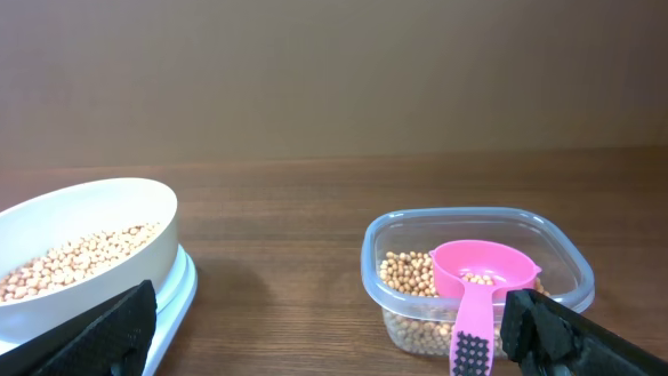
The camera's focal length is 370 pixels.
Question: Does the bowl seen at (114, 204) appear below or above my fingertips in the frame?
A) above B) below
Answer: A) above

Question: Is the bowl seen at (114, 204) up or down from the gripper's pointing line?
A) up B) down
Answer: B) down

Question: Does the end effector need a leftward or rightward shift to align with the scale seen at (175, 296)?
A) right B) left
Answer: B) left

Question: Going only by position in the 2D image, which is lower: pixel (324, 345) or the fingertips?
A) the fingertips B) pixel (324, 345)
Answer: B) pixel (324, 345)

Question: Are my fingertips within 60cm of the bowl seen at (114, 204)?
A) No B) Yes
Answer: B) Yes

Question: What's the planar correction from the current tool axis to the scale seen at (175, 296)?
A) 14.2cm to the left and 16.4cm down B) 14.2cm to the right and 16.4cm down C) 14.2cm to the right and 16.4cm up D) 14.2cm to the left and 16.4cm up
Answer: A) 14.2cm to the left and 16.4cm down

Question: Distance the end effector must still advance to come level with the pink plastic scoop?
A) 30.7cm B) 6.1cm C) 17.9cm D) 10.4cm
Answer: C) 17.9cm

